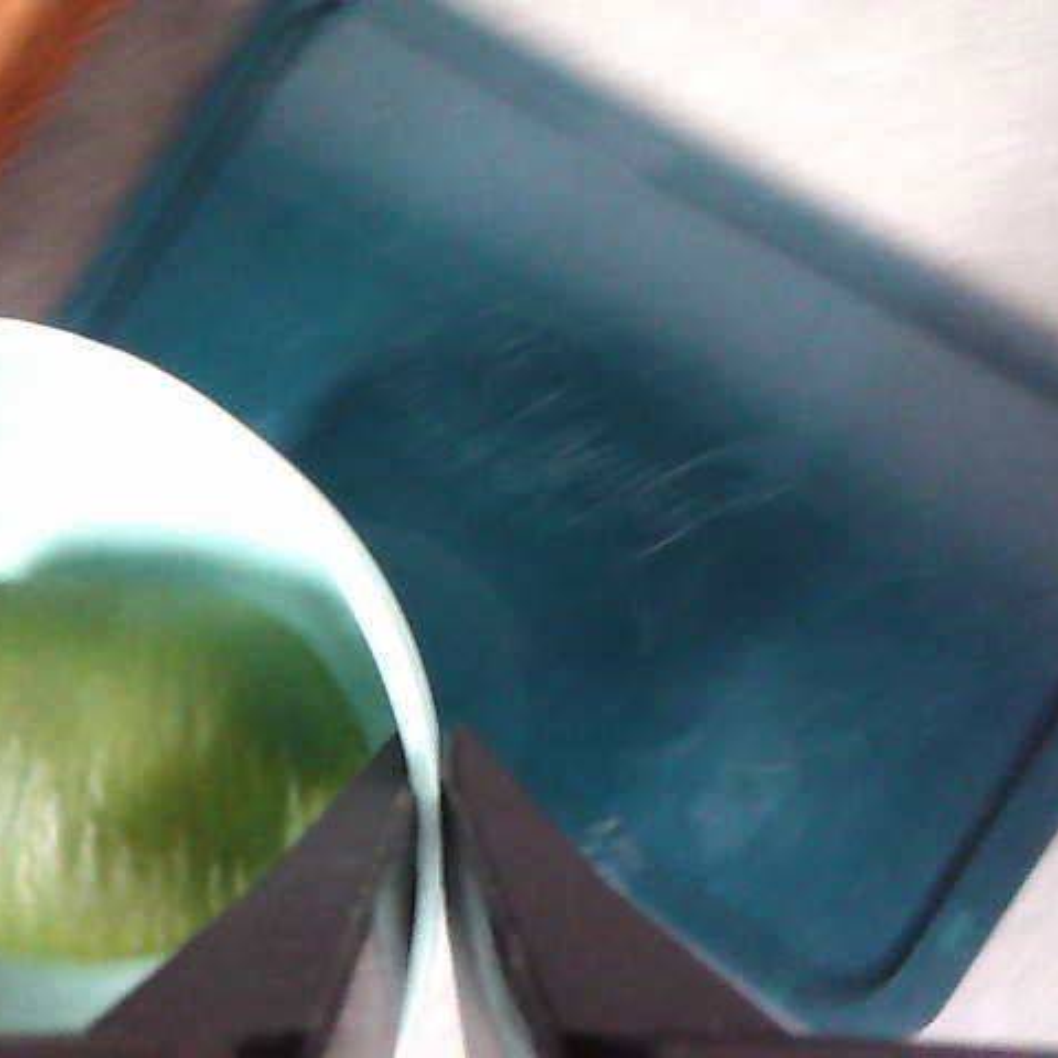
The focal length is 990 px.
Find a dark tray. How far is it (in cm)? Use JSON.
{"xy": [732, 508], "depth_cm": 23.6}
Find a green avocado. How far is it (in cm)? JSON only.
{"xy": [51, 770], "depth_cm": 12.2}
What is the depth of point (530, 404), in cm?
24.6
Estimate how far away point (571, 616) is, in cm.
23.9
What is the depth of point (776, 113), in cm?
24.5
